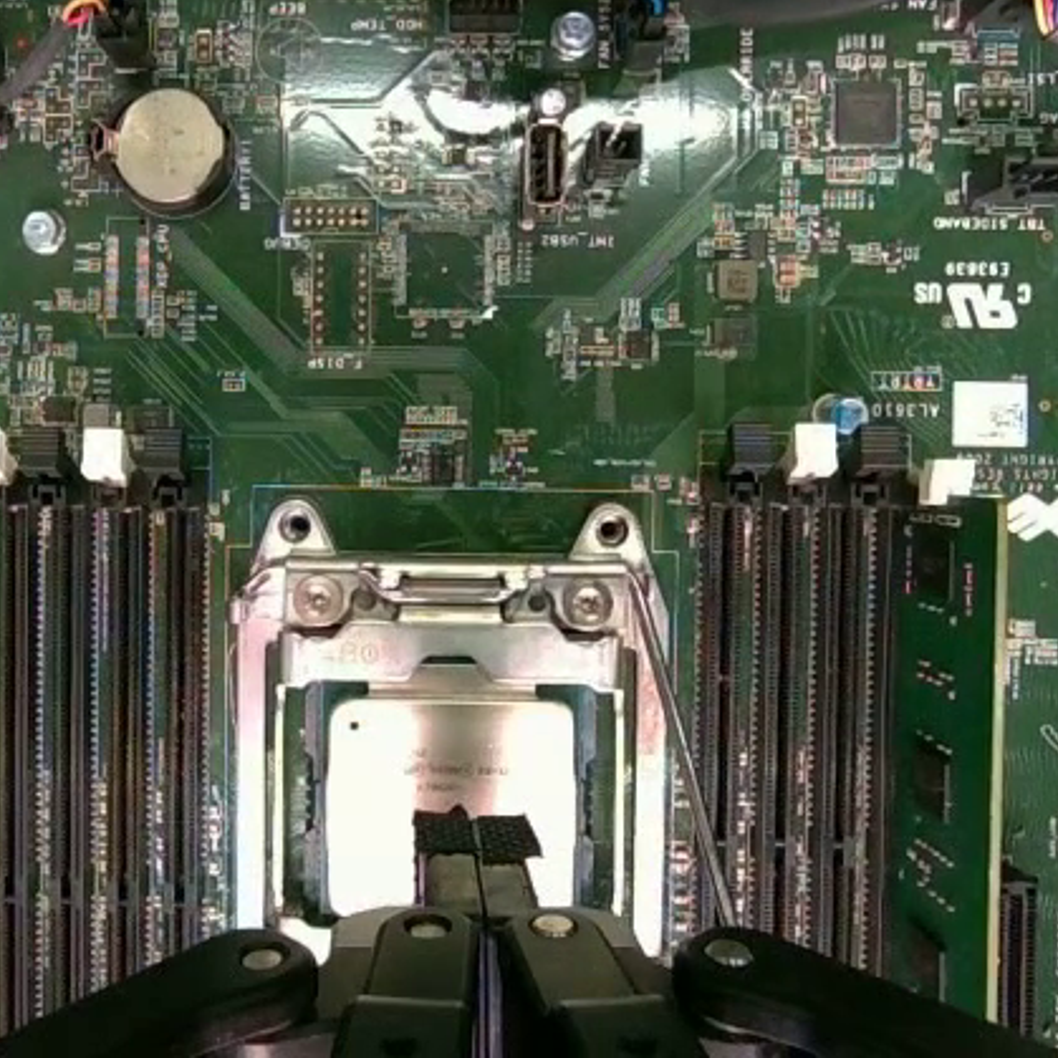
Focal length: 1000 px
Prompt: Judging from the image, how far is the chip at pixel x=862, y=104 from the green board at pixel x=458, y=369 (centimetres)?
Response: 8.5 cm

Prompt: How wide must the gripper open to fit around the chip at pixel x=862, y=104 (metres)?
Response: 0.011 m

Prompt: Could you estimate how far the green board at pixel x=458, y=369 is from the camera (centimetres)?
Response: 17.7 cm

